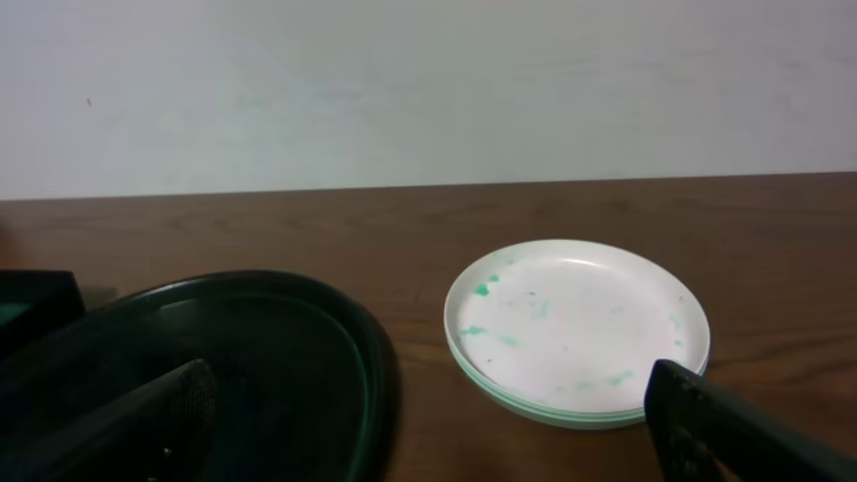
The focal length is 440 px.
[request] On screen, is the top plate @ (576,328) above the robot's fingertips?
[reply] Yes.
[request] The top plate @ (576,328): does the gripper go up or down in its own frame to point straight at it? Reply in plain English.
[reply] Go down.
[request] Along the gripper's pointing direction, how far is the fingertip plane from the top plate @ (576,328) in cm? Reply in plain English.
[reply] Roughly 19.9 cm.
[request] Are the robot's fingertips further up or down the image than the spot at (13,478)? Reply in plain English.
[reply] The robot's fingertips are further up in the image.
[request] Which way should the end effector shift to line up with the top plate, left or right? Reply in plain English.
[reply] Confirmed: right.
